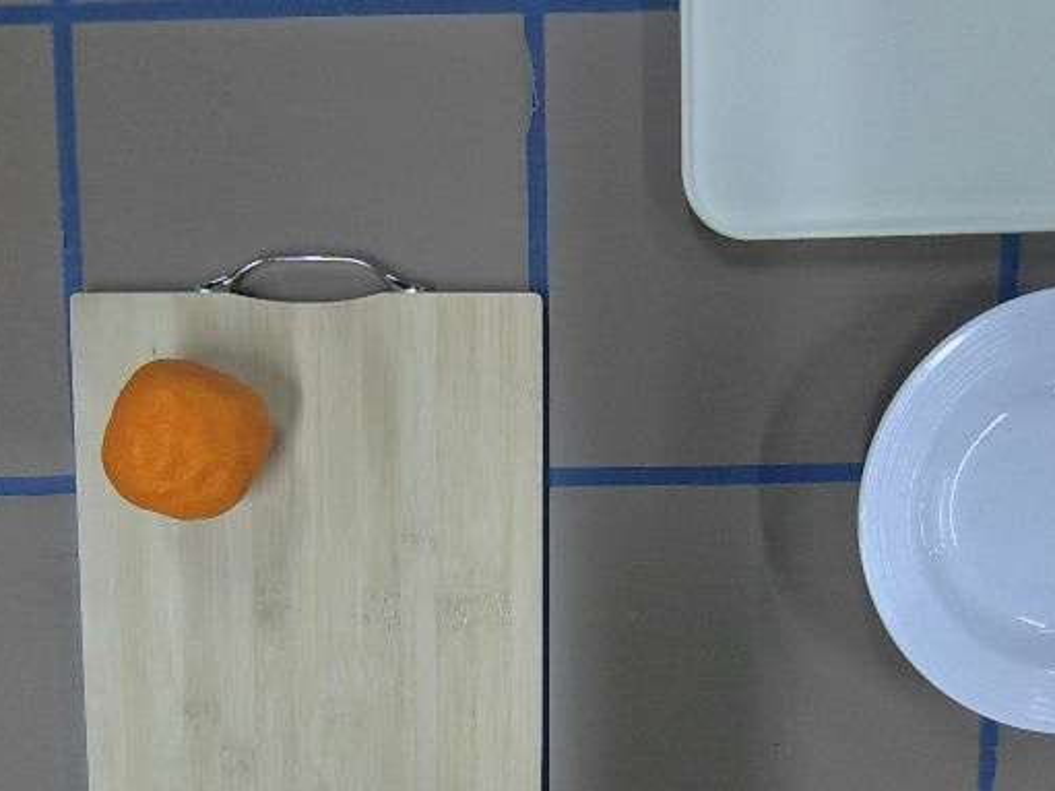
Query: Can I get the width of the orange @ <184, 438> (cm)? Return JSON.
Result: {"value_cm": 7}
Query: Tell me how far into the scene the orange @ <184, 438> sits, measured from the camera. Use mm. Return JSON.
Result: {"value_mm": 423}
